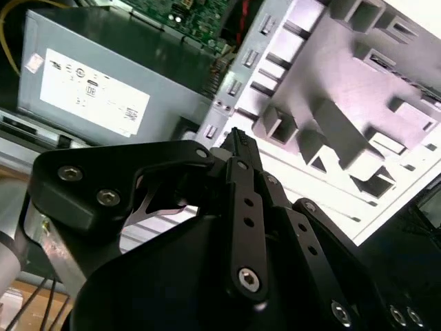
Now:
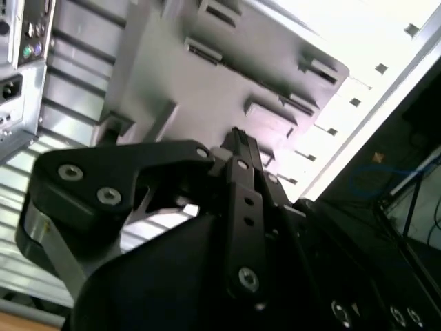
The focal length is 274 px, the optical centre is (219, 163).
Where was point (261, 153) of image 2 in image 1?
[397, 143]
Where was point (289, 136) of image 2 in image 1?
[427, 129]
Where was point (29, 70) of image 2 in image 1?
hidden
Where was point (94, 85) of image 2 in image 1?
[265, 87]
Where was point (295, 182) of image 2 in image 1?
[413, 169]
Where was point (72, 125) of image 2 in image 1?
[233, 119]
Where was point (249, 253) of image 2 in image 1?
on the gripper
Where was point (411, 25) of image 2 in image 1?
out of view
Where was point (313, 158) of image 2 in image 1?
[434, 148]
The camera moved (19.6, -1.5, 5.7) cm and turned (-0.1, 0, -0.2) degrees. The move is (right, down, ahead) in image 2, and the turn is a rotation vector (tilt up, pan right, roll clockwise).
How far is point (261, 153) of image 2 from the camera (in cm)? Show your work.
In image 1: (397, 143)
Lens distortion: small
Corrected for the turn = (397, 143) rotated by (0.1, 0, 0.2) degrees = (397, 143)
Disparity in x = 397 - 261 = 136 px
Pixels from centre = 397 - 219 = 178 px
Depth = (focal length × move right - pixels from centre × move ahead) / disparity = (274 × 19.6 - 178 × 5.7) / 136 = (5370.4 - 1014.6) / 136 = 4355.8 / 136 = 32.0 cm
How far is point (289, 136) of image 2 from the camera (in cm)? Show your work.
In image 1: (427, 129)
Lens distortion: small
Corrected for the turn = (427, 129) rotated by (0.1, 0, 0.2) degrees = (427, 129)
Disparity in x = 427 - 289 = 138 px
Pixels from centre = 427 - 219 = 208 px
Depth = (focal length × move right - pixels from centre × move ahead) / disparity = (274 × 19.6 - 208 × 5.7) / 138 = (5370.4 - 1185.6) / 138 = 4184.8 / 138 = 30.3 cm
